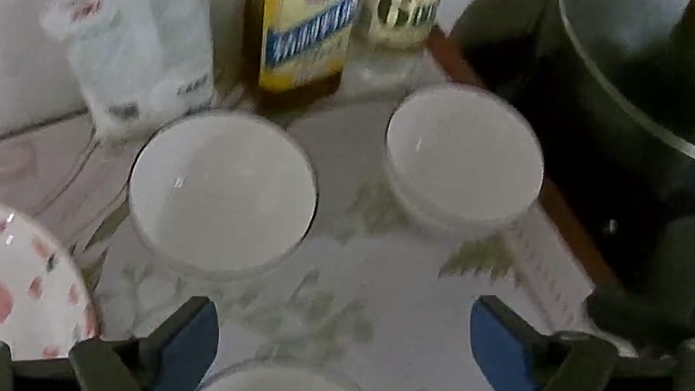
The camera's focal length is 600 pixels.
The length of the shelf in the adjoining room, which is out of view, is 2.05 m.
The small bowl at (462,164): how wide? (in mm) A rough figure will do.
114 mm
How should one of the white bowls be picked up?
Grip it gently by the rim and keep it level while lifting.
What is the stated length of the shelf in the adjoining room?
The stated length of the shelf is 2.05 m.
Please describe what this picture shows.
A gripper is positioned above a floral-patterned surface holding white bowls, with a patterned dish, a plastic bag, labelled containers and a large dark vessel around them.
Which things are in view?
White bowls, patterned dish, plastic bag, labelled containers, dark vessel, gripper fingers
